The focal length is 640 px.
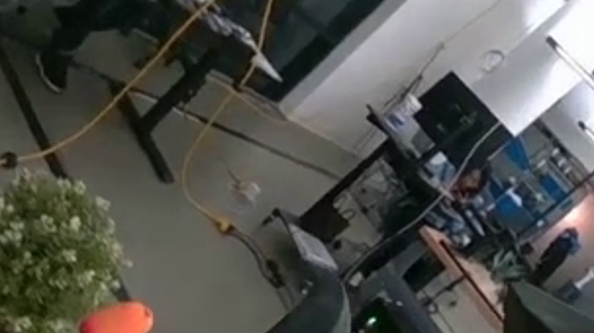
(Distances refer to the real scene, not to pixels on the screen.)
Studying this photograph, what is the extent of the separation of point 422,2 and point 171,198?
296.1 centimetres

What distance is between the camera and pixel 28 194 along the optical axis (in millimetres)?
650

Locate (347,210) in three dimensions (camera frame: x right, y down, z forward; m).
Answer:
(0.329, 0.278, 3.979)

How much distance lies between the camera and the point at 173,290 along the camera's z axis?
8.799ft

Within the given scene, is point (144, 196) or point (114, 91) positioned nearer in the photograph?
point (144, 196)

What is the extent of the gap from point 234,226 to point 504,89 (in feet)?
9.504

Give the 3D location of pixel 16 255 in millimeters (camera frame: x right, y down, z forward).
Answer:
(-251, 82, 606)

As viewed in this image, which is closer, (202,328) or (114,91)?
(202,328)

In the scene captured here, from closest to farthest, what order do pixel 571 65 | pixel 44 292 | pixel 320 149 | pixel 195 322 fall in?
pixel 44 292 < pixel 195 322 < pixel 571 65 < pixel 320 149

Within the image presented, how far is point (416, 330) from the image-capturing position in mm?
2955

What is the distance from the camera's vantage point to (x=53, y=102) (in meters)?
3.076

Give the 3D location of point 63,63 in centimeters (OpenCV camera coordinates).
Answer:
(-109.0, -48.3, 318.7)

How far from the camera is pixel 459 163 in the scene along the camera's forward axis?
3.344 meters

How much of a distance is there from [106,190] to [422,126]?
65.81 inches

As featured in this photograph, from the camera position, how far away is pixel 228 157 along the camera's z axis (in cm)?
416.2

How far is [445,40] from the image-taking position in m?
5.486

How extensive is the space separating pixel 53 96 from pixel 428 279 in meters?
2.112

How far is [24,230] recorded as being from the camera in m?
0.612

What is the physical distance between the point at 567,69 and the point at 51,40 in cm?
384.0

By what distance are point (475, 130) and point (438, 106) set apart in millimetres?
262

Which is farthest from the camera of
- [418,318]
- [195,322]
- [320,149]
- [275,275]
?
[320,149]

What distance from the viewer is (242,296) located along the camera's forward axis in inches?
120.52
